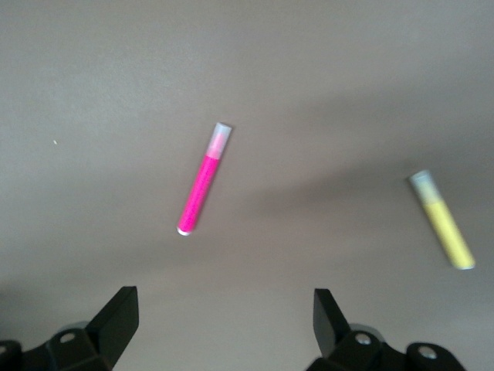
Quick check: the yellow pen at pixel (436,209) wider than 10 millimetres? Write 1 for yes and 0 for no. 1
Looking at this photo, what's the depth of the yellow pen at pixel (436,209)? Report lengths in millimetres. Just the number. 325
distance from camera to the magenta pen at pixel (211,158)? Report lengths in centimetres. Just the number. 31.4
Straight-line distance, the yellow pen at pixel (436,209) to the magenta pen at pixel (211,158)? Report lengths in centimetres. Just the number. 25.1
